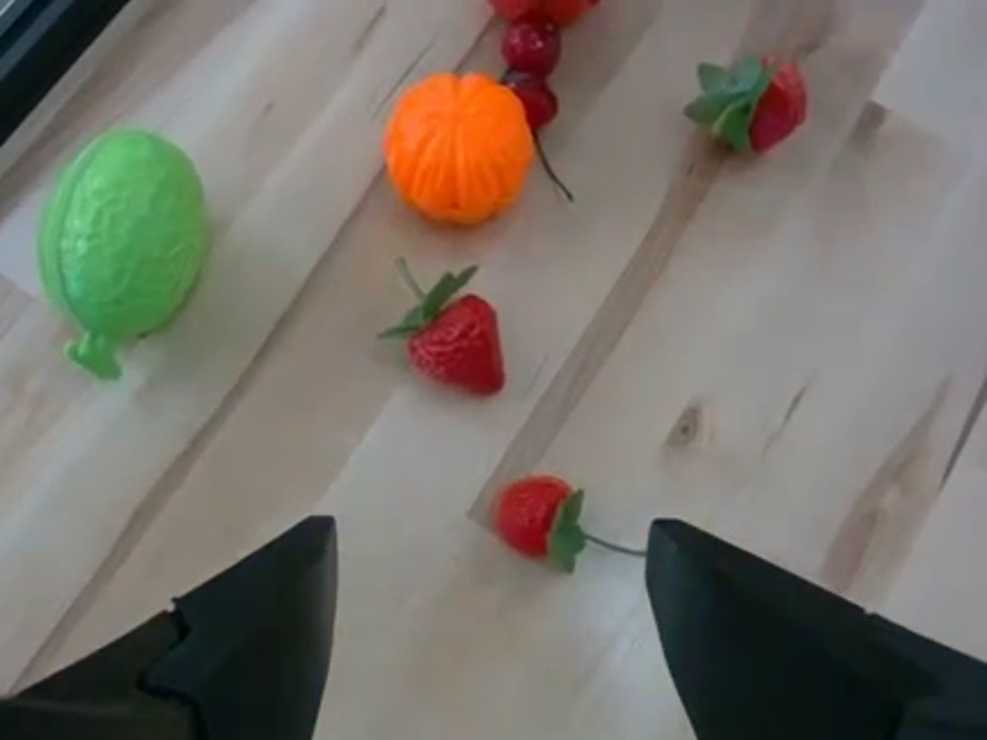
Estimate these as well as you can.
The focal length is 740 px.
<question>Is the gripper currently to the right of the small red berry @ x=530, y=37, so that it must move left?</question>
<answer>No.</answer>
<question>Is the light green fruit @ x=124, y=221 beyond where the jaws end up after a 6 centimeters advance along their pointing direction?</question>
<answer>Yes.</answer>
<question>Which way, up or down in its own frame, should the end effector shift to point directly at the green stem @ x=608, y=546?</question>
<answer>Down.</answer>
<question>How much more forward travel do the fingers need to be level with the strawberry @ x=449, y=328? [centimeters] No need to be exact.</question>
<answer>Around 14 centimeters.</answer>
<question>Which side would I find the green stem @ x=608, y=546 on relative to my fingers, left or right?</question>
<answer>Right.</answer>
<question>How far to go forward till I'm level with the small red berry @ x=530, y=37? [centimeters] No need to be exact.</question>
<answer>Around 21 centimeters.</answer>
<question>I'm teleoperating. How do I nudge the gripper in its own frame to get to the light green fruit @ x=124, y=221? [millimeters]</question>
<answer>Left 106 millimeters / up 35 millimeters / forward 143 millimeters.</answer>
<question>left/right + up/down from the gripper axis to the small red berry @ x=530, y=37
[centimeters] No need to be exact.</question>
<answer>Right 3 centimeters / up 10 centimeters.</answer>
